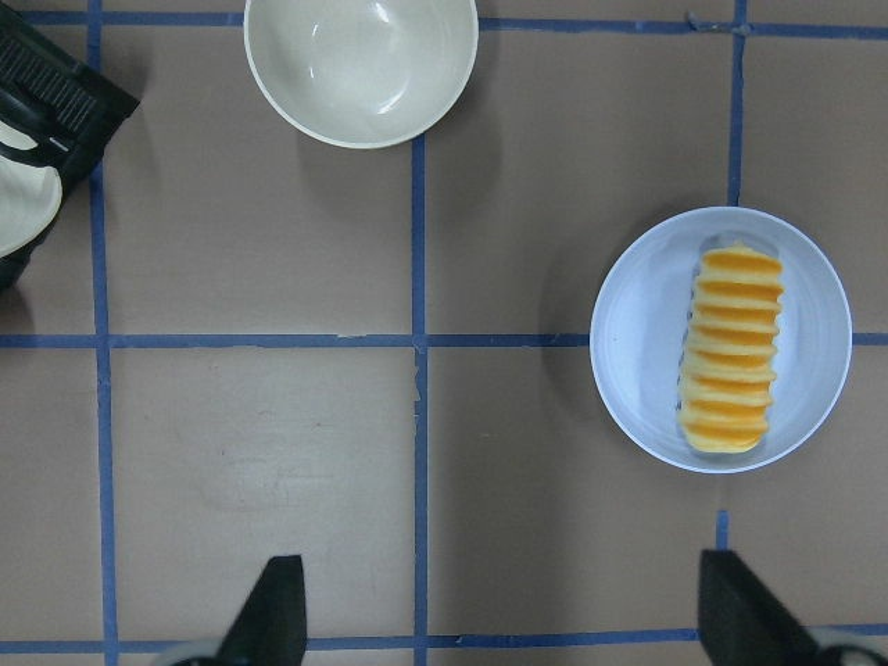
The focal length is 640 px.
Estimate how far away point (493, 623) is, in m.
0.512
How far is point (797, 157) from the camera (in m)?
0.502
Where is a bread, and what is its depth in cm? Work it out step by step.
Location: (726, 378)
Opposite edges: (719, 451), (742, 243)
Size in the image = √((742 − 719)² + (451 − 243)²) = 209 px
True size ≈ 15.4 cm
Distance from the camera = focal length × true size ÷ size in the image = 640 × 15.4 ÷ 209 = 47.2 cm
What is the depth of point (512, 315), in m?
0.499
